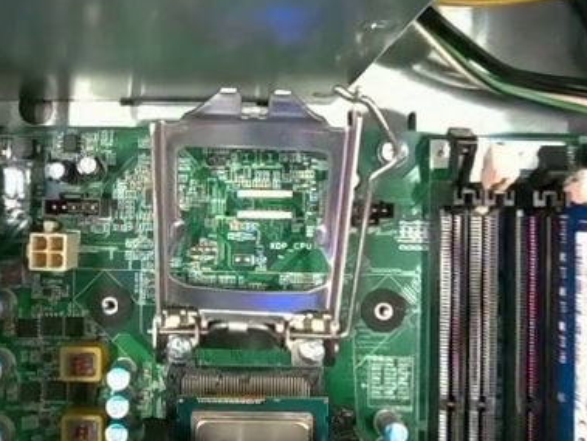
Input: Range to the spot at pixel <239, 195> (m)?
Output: 0.169
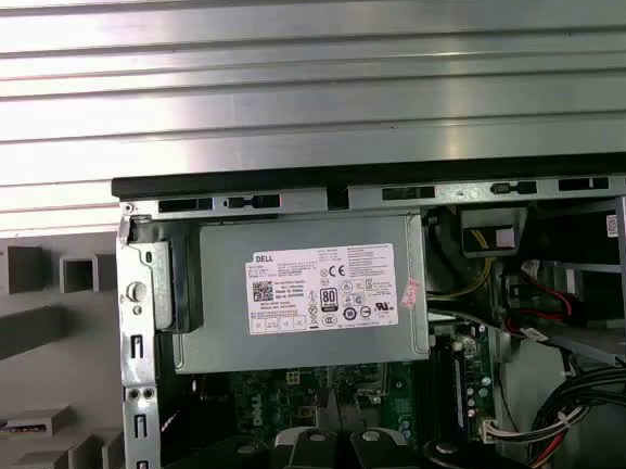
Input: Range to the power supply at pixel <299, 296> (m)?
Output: 0.222
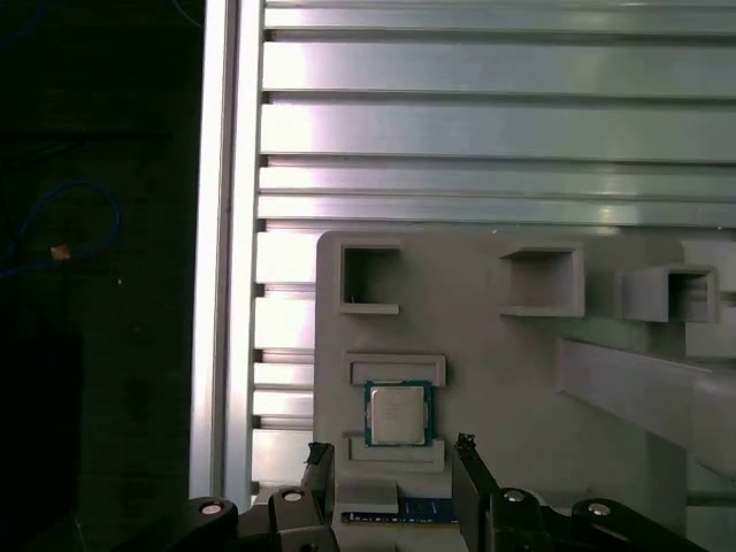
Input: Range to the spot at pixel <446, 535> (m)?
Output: 0.262
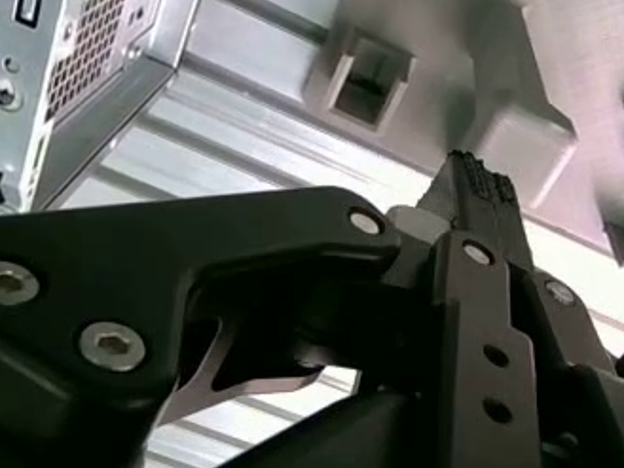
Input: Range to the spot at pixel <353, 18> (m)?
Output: 0.351
